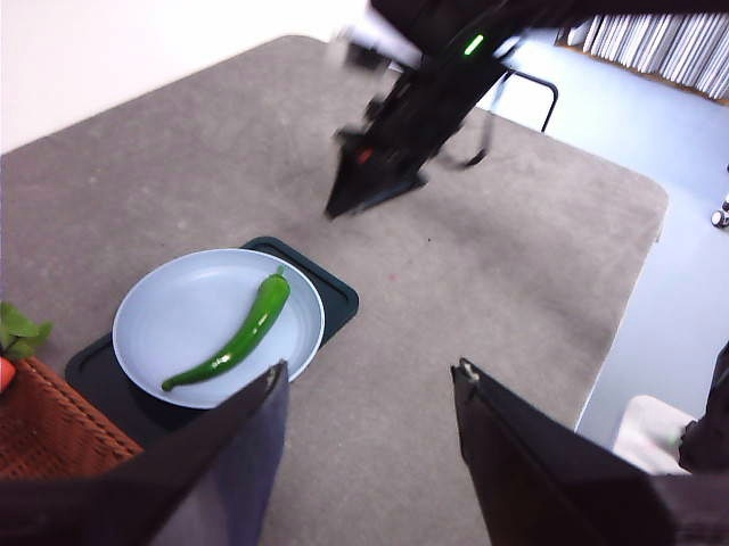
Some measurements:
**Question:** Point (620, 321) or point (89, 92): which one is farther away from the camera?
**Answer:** Point (89, 92).

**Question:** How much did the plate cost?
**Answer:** Can't tell from the photo

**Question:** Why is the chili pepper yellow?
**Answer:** The chili pepper is actually green, not yellow.

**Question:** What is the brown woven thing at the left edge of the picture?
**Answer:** A wicker basket

